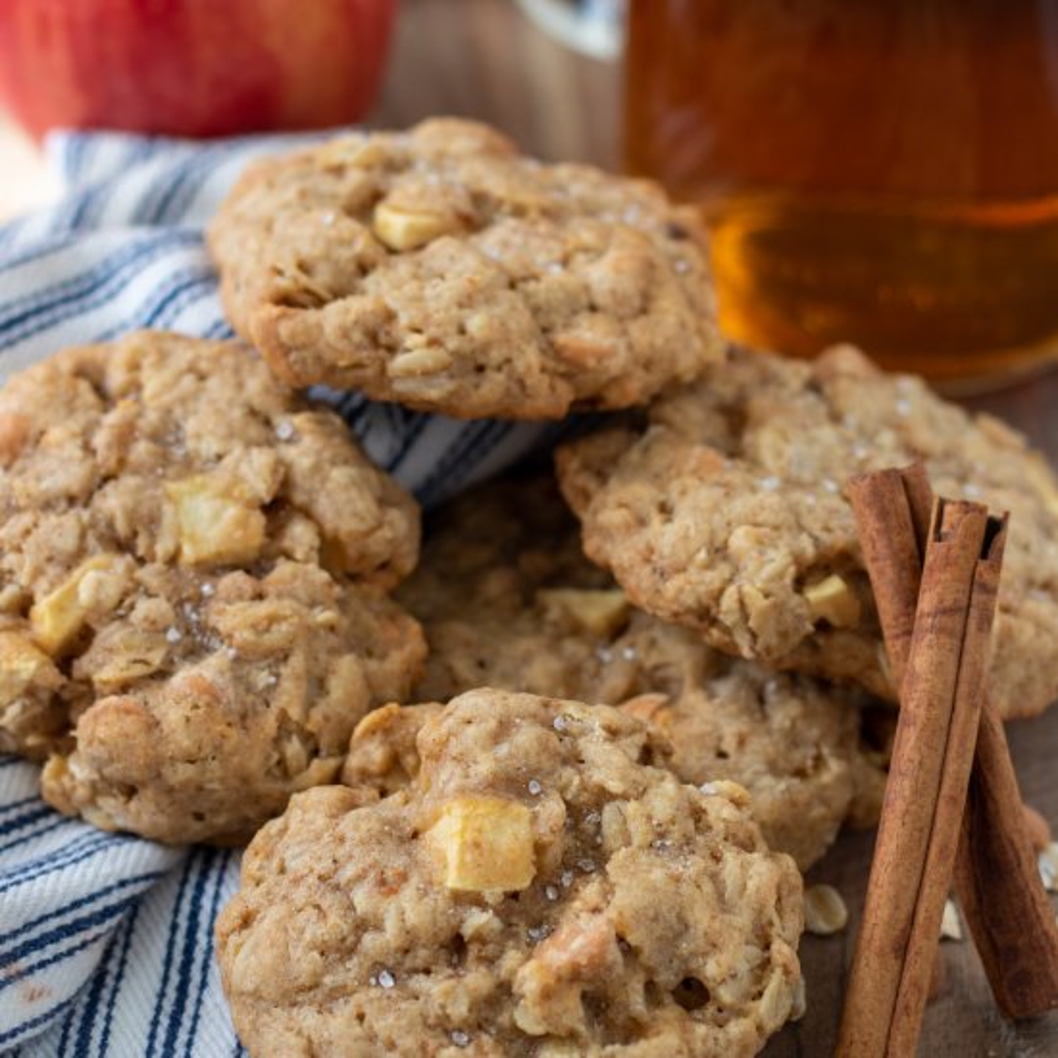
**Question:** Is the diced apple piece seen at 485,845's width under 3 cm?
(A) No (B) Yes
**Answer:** B

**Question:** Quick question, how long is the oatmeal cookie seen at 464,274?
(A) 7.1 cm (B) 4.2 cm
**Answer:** A

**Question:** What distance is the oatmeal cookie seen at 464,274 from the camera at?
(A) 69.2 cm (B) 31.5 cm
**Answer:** B

